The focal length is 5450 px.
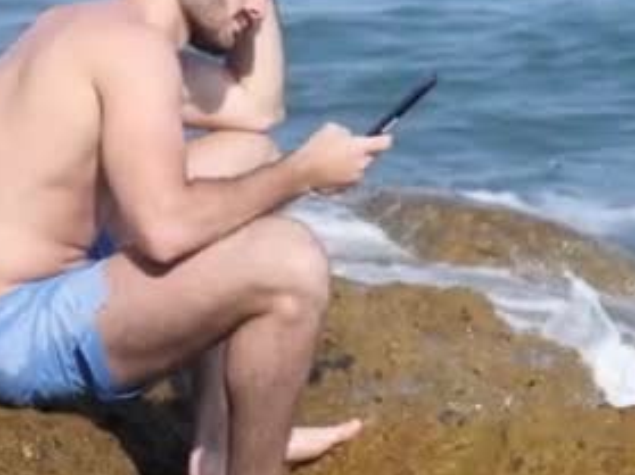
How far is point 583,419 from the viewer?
9.60 m

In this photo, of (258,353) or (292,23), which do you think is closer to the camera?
(258,353)

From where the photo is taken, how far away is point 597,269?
17.9 meters

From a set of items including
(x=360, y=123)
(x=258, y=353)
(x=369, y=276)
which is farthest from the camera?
(x=360, y=123)

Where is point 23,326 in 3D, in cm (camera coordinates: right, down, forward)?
(-52, 16, 971)

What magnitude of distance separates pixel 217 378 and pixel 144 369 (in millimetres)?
142

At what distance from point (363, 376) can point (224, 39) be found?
3.13 feet

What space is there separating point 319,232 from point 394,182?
2.79 m

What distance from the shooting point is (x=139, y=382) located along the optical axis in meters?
9.80

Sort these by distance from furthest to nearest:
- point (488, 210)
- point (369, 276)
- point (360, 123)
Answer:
point (360, 123) > point (488, 210) > point (369, 276)

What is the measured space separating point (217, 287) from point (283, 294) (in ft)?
0.47

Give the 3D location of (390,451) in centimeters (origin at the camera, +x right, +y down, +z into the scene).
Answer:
(13, 39, 982)

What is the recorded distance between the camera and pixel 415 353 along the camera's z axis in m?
11.0

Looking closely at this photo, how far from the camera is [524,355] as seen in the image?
11.6 meters

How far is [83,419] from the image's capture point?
32.0 feet

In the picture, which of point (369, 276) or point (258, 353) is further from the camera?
point (369, 276)

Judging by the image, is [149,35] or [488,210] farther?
[488,210]

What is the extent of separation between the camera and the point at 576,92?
24663 mm

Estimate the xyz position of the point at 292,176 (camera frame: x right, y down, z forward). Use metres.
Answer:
(-0.04, -0.10, 9.23)

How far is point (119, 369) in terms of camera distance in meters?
9.72

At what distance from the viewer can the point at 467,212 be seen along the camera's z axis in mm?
18653

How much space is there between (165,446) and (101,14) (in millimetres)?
890

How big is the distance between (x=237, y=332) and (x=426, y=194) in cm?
1034
